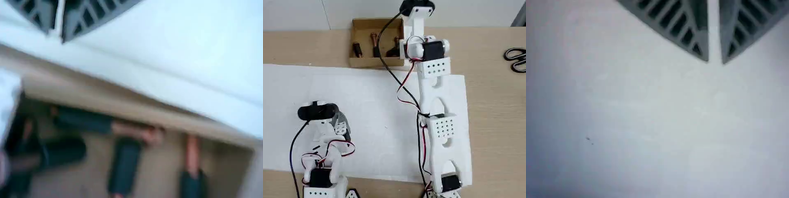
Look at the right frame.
(1) In this picture, how far from the camera is the spot at x=739, y=190? No need to be exact.
Solution: about 0.18 m
(2) What's the distance to the spot at x=702, y=137 from the camera position? No need to be exact.
Solution: about 0.18 m
(3) From where this photo was taken, how far away is the spot at x=593, y=160? No need to be exact.
Solution: about 0.17 m
(4) Need depth of the spot at x=606, y=175 from the camera. No need to be exact.
Solution: about 0.17 m
(5) I need the actual distance from the spot at x=702, y=137 to the spot at x=593, y=160, not the on-screen one. No need to be exact.
Solution: about 0.11 m
(6) How far is the spot at x=658, y=187 from me, looking through this camera? No need to be exact.
Solution: about 0.17 m
(7) The spot at x=658, y=187 is how far from the spot at x=739, y=190? No need to be exact.
Solution: about 0.08 m
